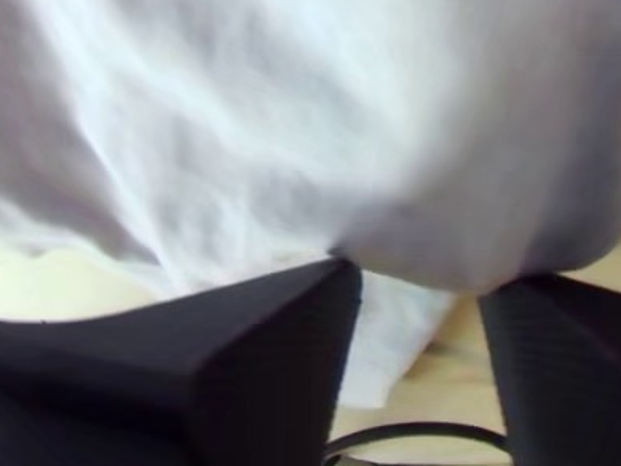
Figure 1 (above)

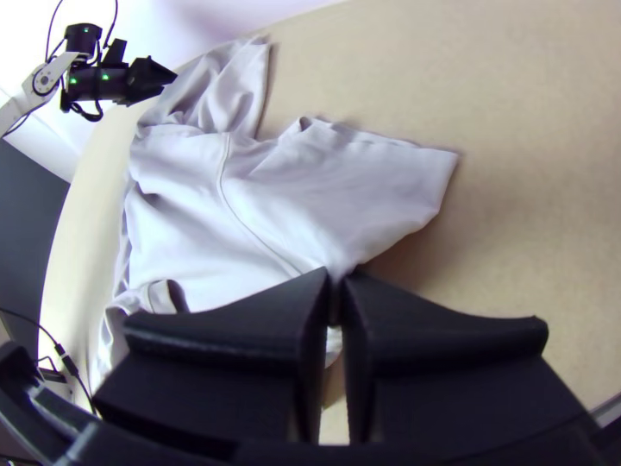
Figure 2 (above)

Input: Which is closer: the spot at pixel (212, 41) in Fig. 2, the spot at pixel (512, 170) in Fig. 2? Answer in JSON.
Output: {"answer": "spot at pixel (512, 170) in Fig. 2"}
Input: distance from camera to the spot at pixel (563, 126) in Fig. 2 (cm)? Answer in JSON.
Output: {"answer_cm": 16.2}
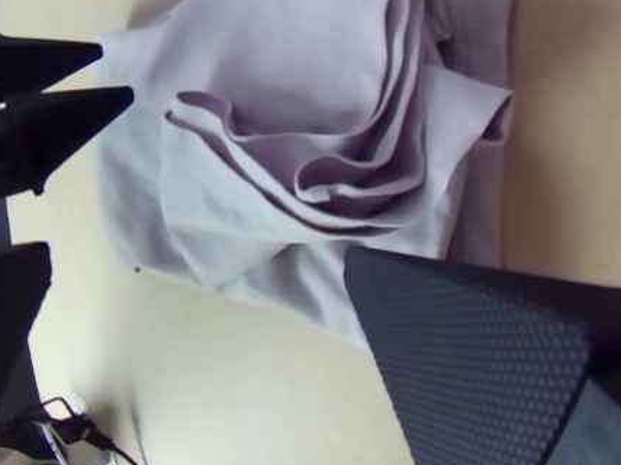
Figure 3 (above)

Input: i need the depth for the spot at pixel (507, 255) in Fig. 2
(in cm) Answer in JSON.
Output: {"answer_cm": 16.4}
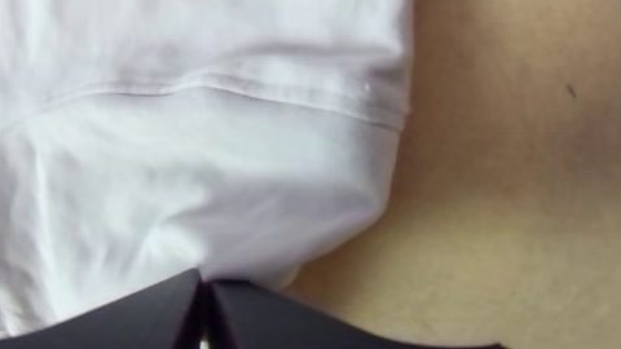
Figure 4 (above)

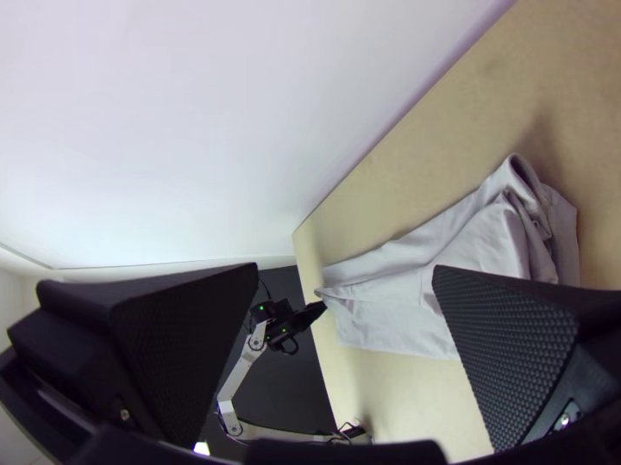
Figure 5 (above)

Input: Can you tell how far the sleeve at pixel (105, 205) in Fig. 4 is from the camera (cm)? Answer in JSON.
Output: {"answer_cm": 13.8}
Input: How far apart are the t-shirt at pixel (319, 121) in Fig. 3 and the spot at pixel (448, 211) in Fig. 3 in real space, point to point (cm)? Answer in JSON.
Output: {"answer_cm": 6.3}
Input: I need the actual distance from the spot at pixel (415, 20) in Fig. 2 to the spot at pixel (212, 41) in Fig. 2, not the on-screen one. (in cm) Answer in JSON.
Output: {"answer_cm": 38.0}
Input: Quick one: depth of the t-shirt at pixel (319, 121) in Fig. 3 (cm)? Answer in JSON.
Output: {"answer_cm": 19.8}
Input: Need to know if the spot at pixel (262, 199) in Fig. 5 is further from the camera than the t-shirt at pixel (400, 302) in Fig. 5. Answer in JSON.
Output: {"answer": true}
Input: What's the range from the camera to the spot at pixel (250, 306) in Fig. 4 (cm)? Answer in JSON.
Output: {"answer_cm": 7.5}
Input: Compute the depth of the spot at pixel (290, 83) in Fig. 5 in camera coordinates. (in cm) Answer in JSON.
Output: {"answer_cm": 33.7}
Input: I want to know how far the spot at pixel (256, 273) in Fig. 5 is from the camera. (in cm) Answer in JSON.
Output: {"answer_cm": 11.2}
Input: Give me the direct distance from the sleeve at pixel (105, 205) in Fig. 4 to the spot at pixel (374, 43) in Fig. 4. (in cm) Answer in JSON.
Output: {"answer_cm": 10.1}
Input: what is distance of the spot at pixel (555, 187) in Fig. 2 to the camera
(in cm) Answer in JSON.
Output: {"answer_cm": 15.7}
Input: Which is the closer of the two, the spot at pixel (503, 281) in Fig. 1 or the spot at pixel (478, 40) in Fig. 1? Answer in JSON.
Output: {"answer": "spot at pixel (478, 40) in Fig. 1"}
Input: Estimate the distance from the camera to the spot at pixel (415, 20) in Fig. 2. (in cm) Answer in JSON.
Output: {"answer_cm": 26.6}
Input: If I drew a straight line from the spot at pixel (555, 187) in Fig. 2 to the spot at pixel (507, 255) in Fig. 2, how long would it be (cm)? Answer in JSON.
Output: {"answer_cm": 6.5}
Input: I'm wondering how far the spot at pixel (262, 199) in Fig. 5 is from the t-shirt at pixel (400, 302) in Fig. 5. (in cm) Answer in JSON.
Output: {"answer_cm": 41.1}
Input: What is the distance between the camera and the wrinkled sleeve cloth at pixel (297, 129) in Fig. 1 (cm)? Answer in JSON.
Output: {"answer_cm": 9.8}
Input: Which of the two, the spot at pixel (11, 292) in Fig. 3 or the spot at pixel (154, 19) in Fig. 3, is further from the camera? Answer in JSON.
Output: {"answer": "spot at pixel (154, 19) in Fig. 3"}
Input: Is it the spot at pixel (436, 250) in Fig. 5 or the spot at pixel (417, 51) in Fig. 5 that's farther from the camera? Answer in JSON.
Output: {"answer": "spot at pixel (436, 250) in Fig. 5"}
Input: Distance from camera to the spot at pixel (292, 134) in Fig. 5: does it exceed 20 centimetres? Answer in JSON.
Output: {"answer": true}
